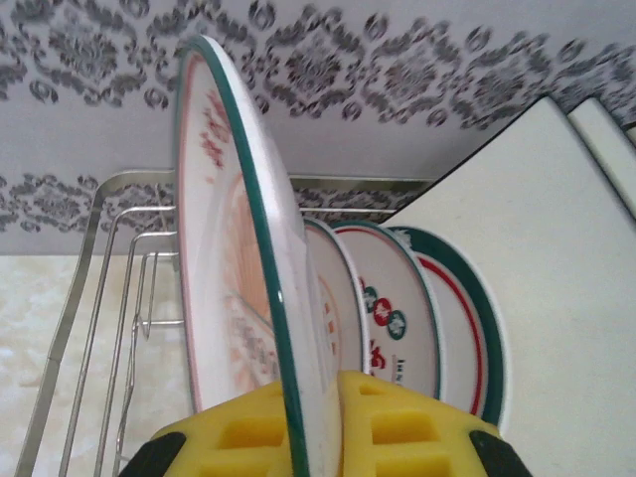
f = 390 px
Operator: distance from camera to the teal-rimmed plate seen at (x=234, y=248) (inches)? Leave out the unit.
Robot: 6.6
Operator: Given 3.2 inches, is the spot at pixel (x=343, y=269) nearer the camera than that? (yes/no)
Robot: No.
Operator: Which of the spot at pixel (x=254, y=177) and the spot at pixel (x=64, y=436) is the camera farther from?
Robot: spot at pixel (x=64, y=436)
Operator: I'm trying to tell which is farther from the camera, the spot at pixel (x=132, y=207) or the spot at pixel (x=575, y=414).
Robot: spot at pixel (x=132, y=207)
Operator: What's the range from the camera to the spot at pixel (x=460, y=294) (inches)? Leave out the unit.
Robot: 8.6
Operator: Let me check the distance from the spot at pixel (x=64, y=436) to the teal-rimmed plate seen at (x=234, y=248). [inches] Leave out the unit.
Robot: 9.1
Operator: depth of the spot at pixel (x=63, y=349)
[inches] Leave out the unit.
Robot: 8.4
